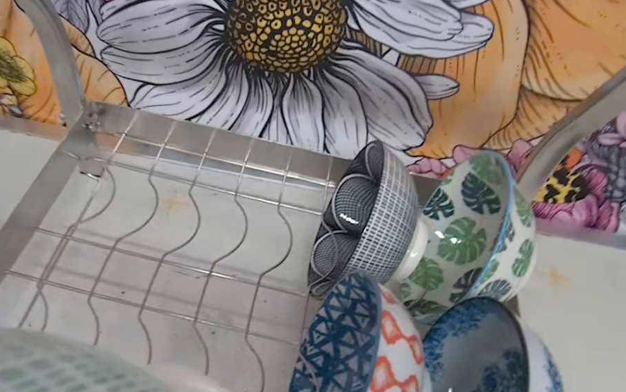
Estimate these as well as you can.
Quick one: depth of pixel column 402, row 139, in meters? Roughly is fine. Maybe 0.50 m.
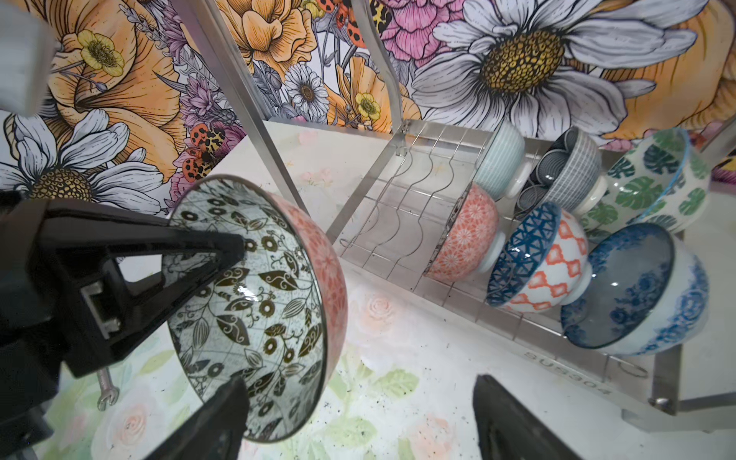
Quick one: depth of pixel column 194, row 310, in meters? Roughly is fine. Maybe 0.16 m.
